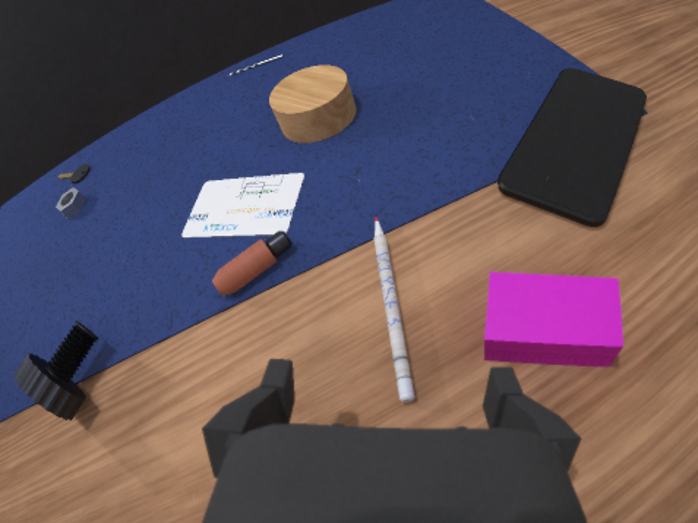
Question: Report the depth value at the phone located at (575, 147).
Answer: 26.3 centimeters

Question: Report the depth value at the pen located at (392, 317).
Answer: 23.2 centimeters

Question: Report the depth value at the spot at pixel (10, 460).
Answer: 24.8 centimeters

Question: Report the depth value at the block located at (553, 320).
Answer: 19.0 centimeters

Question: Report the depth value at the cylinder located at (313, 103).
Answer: 31.6 centimeters

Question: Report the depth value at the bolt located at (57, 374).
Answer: 24.0 centimeters

